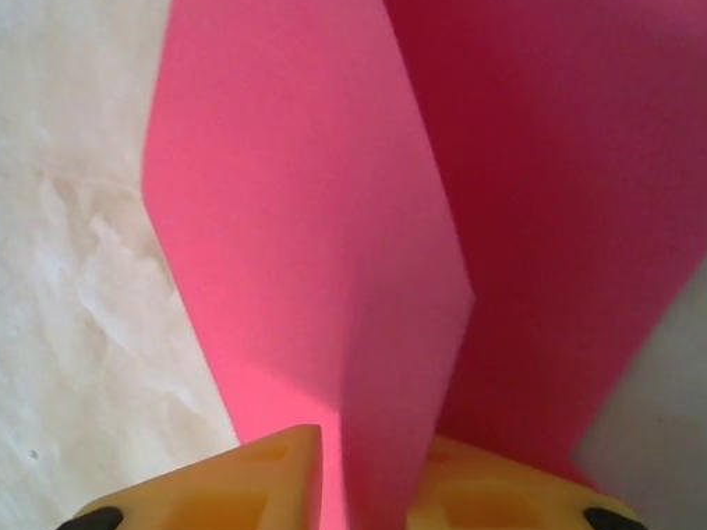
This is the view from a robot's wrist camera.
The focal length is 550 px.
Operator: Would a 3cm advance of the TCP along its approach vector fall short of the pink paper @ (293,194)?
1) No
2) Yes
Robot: 1
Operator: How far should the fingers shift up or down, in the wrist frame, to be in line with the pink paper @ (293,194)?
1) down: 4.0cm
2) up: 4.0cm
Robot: 2
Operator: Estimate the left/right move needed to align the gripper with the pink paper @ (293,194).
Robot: Left: 1.0cm.
